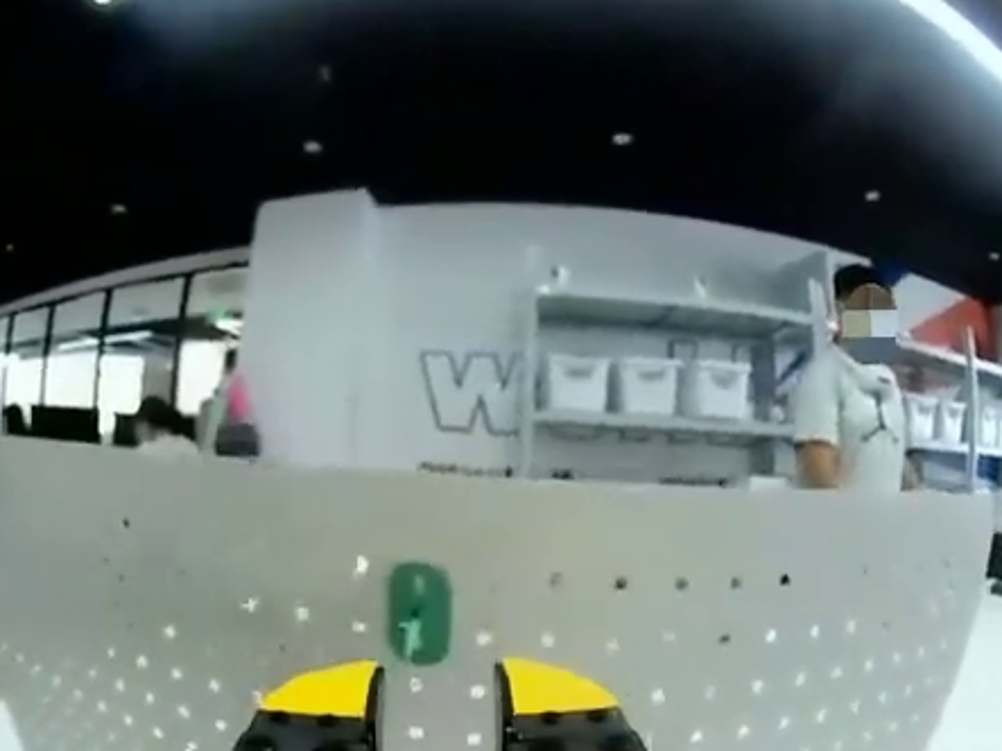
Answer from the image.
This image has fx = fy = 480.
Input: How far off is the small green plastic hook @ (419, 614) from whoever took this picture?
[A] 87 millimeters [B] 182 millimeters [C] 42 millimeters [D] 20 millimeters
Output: B
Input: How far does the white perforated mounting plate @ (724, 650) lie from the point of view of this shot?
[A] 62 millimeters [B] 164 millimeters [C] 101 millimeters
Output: B
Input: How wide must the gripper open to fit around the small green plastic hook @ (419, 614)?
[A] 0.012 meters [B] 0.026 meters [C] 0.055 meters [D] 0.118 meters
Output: B
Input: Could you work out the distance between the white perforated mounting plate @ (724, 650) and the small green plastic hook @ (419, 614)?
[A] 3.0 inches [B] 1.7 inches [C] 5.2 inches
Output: C
